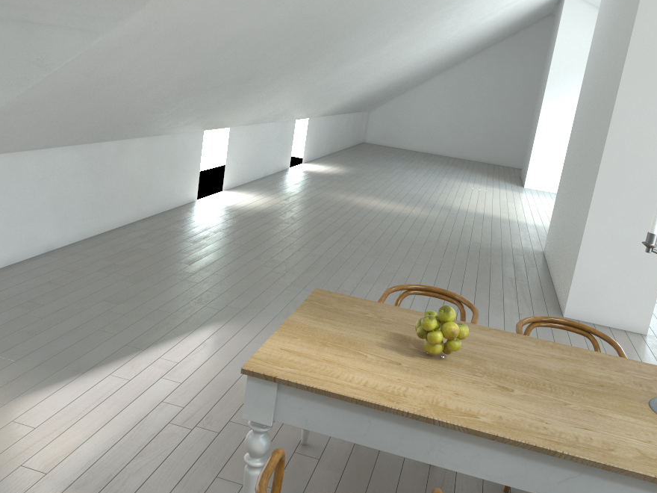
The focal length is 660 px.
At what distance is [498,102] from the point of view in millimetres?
18158

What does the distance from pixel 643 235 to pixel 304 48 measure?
357 centimetres

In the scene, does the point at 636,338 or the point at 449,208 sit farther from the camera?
the point at 449,208

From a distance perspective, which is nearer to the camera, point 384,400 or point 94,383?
point 384,400

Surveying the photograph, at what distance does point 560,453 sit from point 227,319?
3.07 meters

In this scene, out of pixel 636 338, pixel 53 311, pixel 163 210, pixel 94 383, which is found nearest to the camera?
pixel 94 383

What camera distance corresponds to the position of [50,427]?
318cm

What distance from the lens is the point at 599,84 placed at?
6.62m

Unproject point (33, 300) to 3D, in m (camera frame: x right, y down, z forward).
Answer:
(-2.07, 0.38, 4.60)

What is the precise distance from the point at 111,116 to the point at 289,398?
3808 millimetres

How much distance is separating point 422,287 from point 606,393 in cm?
138

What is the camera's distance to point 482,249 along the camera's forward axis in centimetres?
821

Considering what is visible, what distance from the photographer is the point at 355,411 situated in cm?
230

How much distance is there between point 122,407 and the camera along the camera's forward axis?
3.45 metres

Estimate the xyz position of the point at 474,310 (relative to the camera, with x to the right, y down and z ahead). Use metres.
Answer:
(0.78, 0.34, 3.60)

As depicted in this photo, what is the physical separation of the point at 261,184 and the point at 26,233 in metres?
5.18

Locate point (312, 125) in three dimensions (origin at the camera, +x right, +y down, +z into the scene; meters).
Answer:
(-0.33, -2.44, 13.32)

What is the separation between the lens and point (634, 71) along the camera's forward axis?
5.50 m

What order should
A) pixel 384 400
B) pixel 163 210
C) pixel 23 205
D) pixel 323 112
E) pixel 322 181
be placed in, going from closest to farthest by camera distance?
pixel 384 400 → pixel 23 205 → pixel 163 210 → pixel 322 181 → pixel 323 112

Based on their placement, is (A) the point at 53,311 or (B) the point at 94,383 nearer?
(B) the point at 94,383

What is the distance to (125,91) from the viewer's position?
486 centimetres

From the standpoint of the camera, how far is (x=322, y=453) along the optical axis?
11.0ft

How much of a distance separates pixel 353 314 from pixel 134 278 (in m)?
2.87
